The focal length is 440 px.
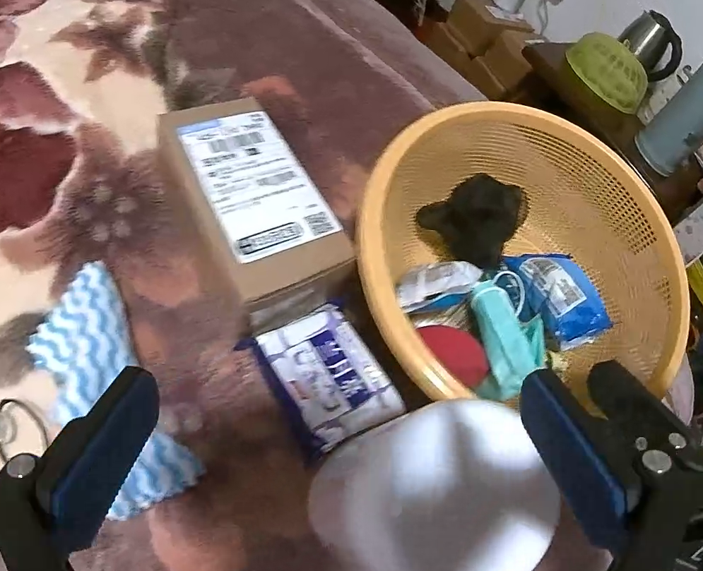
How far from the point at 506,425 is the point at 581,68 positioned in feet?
3.441

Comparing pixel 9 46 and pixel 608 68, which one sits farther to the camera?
pixel 608 68

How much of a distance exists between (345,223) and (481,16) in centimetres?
123.3

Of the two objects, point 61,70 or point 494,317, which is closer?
point 494,317

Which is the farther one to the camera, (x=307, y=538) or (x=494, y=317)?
(x=494, y=317)

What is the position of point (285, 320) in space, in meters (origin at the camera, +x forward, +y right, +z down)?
(0.308, -0.047, 0.025)

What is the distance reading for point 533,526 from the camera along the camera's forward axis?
16.3 centimetres

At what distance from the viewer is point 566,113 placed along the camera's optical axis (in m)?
0.979

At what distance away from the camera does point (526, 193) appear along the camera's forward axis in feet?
1.277

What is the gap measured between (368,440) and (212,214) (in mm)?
171

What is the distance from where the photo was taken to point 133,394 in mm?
98

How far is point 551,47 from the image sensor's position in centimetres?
92.4

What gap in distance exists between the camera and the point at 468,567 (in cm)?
14.9

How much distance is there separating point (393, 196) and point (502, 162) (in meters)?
0.133

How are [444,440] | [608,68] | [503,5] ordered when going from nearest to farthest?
[444,440] < [608,68] < [503,5]

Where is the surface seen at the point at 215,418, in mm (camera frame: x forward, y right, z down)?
(278, -92, 92)

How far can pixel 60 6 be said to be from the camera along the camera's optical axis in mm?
396

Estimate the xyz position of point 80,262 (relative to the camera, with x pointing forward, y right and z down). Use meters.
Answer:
(0.297, -0.213, -0.015)

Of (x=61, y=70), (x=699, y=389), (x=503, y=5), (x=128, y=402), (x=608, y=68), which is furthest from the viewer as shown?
(x=503, y=5)

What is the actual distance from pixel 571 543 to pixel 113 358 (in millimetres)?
373

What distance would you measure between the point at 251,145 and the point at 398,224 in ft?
0.422

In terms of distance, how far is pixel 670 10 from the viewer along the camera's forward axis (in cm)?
83.8

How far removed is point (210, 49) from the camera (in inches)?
16.53
